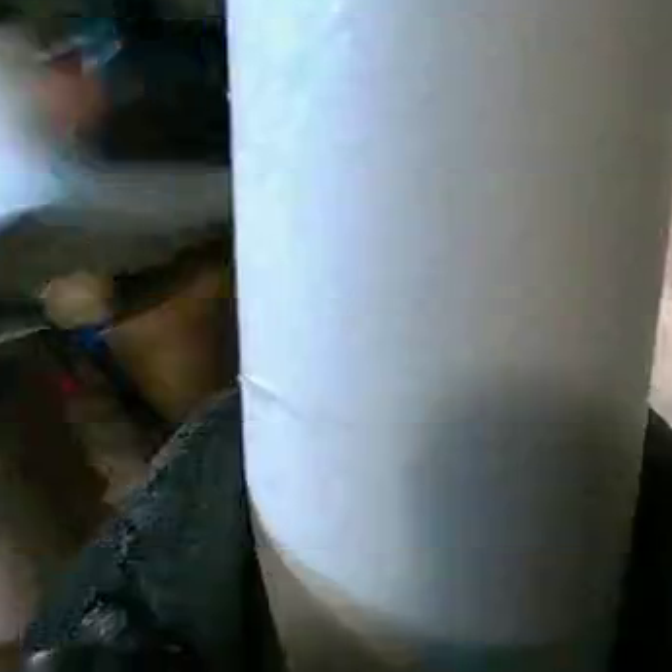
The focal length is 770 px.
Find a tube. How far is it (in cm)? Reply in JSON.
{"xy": [460, 73], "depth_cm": 5.8}
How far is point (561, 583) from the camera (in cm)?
7.2
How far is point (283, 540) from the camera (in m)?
0.07
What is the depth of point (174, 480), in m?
0.08
